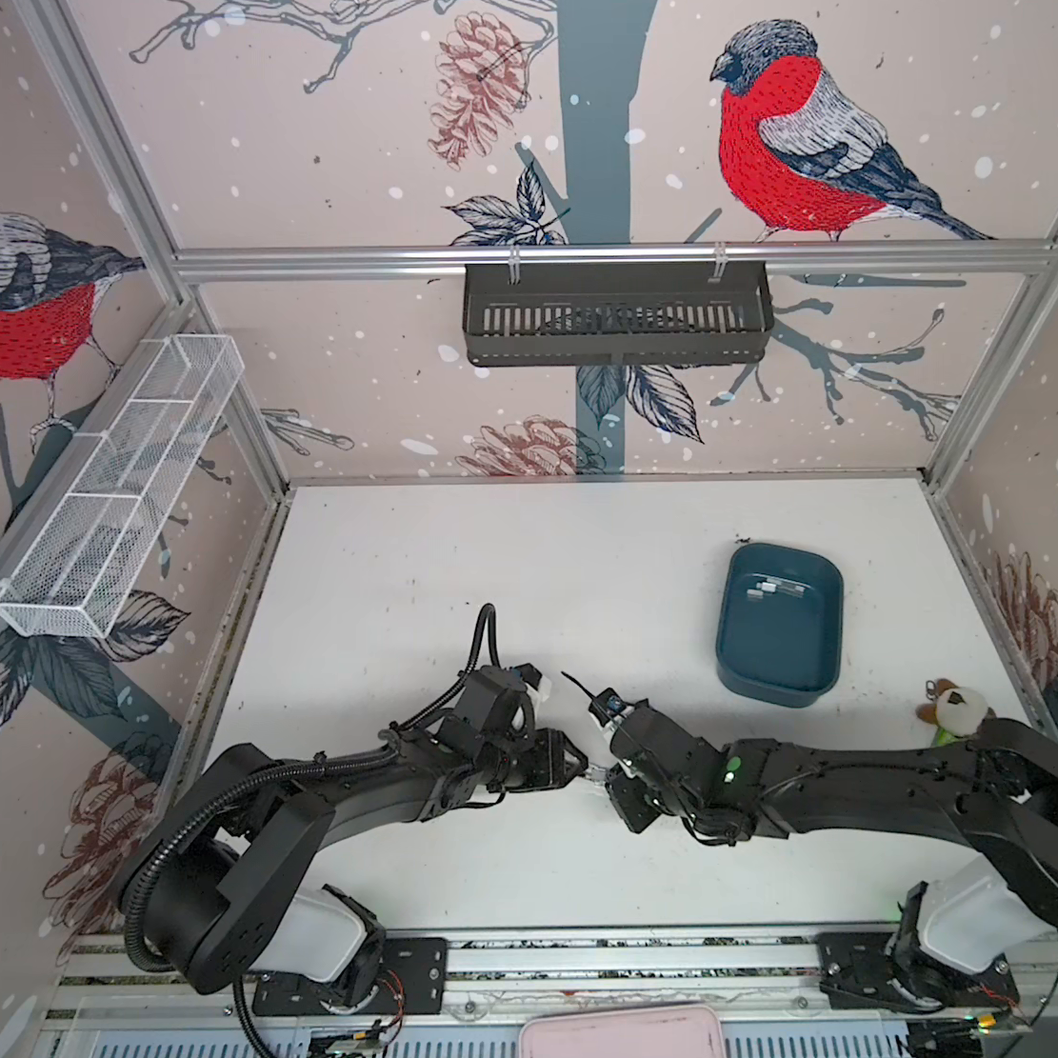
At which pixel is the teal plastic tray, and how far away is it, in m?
(780, 613), 1.048 m
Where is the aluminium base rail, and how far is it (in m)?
(803, 1001), 0.730 m
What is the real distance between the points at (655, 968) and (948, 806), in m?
0.442
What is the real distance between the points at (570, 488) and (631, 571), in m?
0.244
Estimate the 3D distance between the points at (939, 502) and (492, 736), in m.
0.965
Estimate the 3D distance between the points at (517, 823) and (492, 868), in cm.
5.8
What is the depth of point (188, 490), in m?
0.809
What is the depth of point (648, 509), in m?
1.198
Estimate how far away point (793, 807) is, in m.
0.573
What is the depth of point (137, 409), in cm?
84.5
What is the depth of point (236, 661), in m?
1.020
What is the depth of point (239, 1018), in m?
0.708
